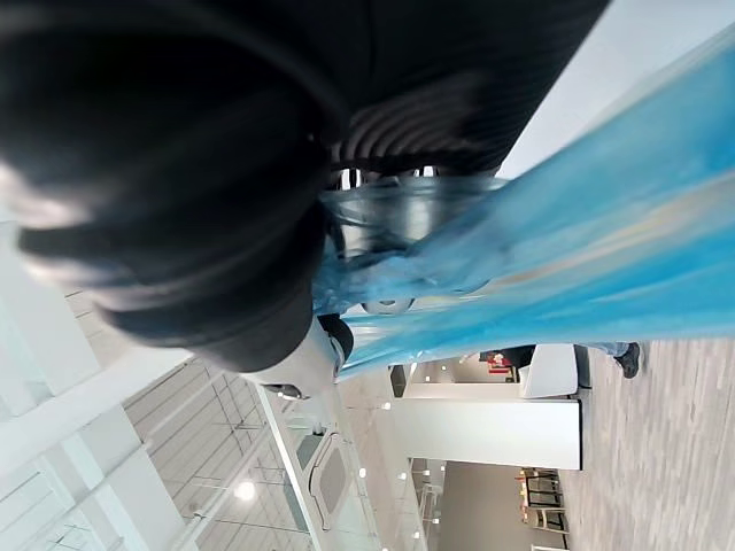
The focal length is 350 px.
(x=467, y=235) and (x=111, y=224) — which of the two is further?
(x=467, y=235)

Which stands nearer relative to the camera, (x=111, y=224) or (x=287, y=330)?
(x=111, y=224)

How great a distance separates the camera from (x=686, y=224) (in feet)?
0.29

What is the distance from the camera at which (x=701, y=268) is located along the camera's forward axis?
3.72 inches

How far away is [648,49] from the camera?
0.563 ft

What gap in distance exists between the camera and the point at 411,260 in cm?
12.1

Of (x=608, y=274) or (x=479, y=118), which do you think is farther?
(x=608, y=274)

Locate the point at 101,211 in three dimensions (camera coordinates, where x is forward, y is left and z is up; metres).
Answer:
(0.042, 0.031, 0.009)

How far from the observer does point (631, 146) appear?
77 millimetres

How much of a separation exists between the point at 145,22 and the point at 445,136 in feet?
0.17

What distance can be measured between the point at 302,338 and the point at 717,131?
104mm

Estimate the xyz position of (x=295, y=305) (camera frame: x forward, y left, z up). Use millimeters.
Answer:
(68, 12, -3)

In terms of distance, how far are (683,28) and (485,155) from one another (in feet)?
0.60

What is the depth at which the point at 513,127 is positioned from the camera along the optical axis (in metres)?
0.07

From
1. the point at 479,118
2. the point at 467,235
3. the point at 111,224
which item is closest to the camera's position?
the point at 111,224

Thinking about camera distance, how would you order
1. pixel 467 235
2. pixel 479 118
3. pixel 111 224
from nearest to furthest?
1. pixel 111 224
2. pixel 479 118
3. pixel 467 235

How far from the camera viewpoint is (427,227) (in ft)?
0.37

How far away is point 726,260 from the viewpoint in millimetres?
89

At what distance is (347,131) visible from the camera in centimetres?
5.6

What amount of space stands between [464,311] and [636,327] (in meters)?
0.05

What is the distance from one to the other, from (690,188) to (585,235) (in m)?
0.02

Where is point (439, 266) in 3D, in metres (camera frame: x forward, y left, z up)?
(0.118, -0.028, 0.008)

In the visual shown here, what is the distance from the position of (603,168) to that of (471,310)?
6.1 cm
